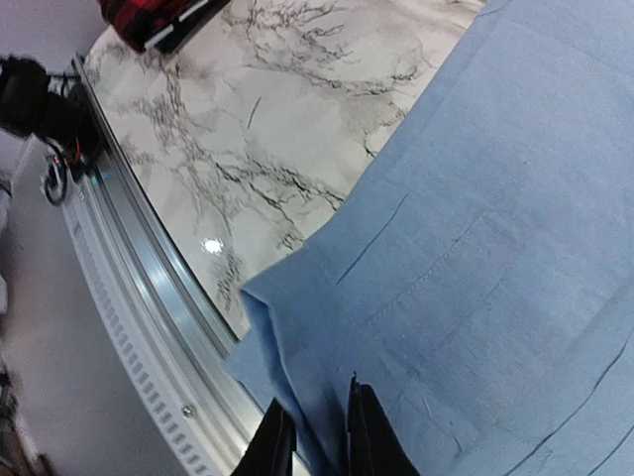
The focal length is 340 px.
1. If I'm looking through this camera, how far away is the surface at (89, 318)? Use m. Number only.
0.308
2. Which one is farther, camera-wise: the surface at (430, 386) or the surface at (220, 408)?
surface at (220, 408)
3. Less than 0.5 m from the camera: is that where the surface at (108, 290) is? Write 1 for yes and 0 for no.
1
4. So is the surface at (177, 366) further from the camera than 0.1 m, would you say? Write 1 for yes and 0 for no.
1
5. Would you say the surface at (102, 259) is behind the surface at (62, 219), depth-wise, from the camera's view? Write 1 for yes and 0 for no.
0
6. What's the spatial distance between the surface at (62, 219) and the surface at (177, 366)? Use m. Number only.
0.271
